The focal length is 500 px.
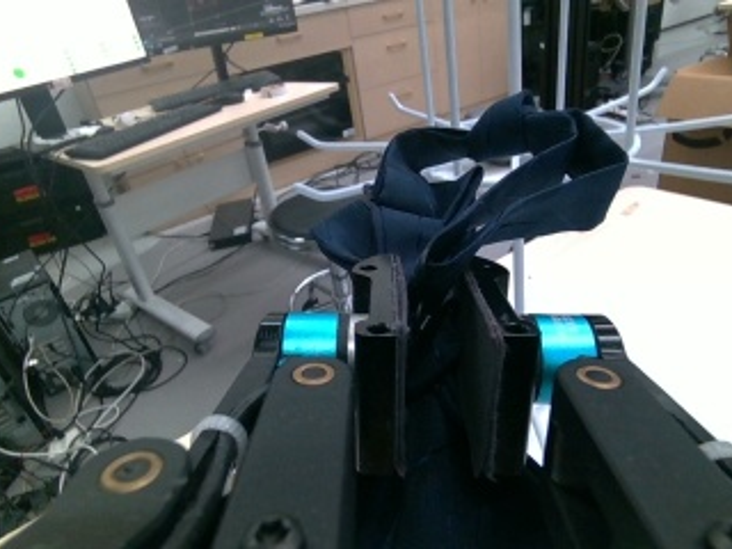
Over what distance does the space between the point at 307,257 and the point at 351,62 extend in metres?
1.314

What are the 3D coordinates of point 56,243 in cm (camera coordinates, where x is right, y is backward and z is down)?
(-149.4, -242.1, -14.9)

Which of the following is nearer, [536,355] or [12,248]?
[536,355]

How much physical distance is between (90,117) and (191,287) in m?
0.914

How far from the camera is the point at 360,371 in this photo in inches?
3.12

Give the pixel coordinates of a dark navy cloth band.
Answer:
(488, 172)

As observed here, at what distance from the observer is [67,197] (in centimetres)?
237.8

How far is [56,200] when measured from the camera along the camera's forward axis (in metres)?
2.354

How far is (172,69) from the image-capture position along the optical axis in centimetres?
221.2

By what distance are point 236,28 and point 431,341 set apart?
184.8 cm

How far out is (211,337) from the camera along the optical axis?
5.357ft

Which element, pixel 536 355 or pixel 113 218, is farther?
pixel 113 218

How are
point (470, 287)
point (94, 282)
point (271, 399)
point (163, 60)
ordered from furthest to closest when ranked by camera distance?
point (163, 60)
point (94, 282)
point (470, 287)
point (271, 399)

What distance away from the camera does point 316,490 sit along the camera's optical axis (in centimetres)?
5.1

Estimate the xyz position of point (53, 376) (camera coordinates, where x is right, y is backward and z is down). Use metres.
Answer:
(-0.867, -1.393, 0.284)

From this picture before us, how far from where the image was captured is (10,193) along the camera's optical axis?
2.251 meters

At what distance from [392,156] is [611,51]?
154.24 inches

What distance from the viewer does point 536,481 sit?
7.7 cm
